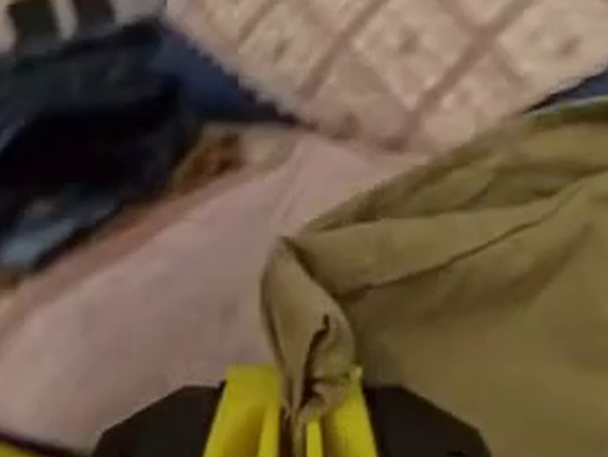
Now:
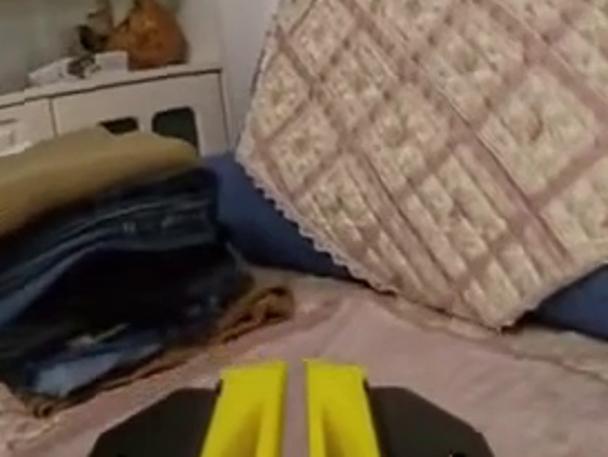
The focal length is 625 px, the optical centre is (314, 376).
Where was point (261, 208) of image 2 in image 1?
[197, 65]
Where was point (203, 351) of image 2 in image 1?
[162, 204]
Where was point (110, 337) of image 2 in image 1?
[65, 201]
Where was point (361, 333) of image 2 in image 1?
[317, 176]
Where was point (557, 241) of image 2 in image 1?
[511, 70]
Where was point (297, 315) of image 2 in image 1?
[249, 163]
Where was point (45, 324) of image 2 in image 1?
out of view
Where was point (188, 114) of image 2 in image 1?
out of view
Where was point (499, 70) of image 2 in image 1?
out of view
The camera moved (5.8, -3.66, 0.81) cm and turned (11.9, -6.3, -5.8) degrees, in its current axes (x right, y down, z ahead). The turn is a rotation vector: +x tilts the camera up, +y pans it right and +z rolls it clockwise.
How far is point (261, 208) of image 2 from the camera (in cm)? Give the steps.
In image 1: (197, 65)
Lens distortion: too large to triangulate
Depth by eye: about 117.6 cm
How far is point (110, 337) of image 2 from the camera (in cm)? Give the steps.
In image 1: (65, 201)
Lens distortion: too large to triangulate
Depth by eye: about 89.5 cm
